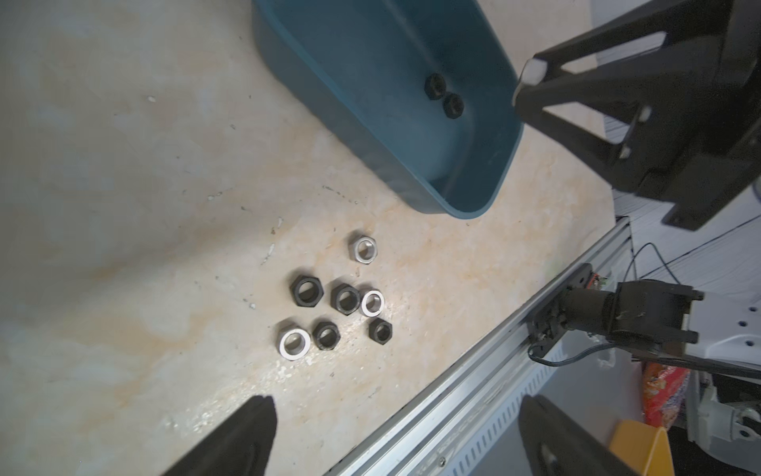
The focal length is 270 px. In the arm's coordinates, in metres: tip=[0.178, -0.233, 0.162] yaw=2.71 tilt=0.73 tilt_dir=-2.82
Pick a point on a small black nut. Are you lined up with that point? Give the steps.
Small black nut: at (345, 301)
Where the gripper would land, going straight down: (291, 318)
Gap right in the picture ≈ 0.045 m
Gap up in the picture ≈ 0.009 m
Picture right, in the arm's axes = (cos(yaw), sin(yaw)) = (cos(2.71), sin(2.71)) = (-0.908, 0.418)
Picture up, in the arm's axes = (-sin(yaw), cos(yaw)) = (-0.418, -0.908)
Move = gap right · picture right + gap up · picture up = 0.045 · (-0.908, 0.418) + 0.009 · (-0.418, -0.908) = (-0.045, 0.011) m
Target = tip + move = (0.178, -0.233) + (-0.045, 0.011) = (0.133, -0.222) m
Distance to move = √((-0.045)² + 0.011²) = 0.046 m
Lined up (within 0.02 m)? 0.046 ≥ 0.02, so no
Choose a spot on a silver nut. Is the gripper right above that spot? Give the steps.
Silver nut: at (363, 248)
Where the gripper would land, going straight down: (291, 318)
Gap right in the picture ≈ 0.064 m
Gap up in the picture ≈ 0.054 m
Picture right, in the arm's axes = (cos(yaw), sin(yaw)) = (cos(2.71), sin(2.71)) = (-0.908, 0.418)
Picture up, in the arm's axes = (-sin(yaw), cos(yaw)) = (-0.418, -0.908)
Move = gap right · picture right + gap up · picture up = 0.064 · (-0.908, 0.418) + 0.054 · (-0.418, -0.908) = (-0.081, -0.022) m
Target = tip + move = (0.178, -0.233) + (-0.081, -0.022) = (0.097, -0.255) m
Distance to move = √((-0.081)² + (-0.022)²) = 0.084 m
Lined up (within 0.02 m)? 0.084 ≥ 0.02, so no
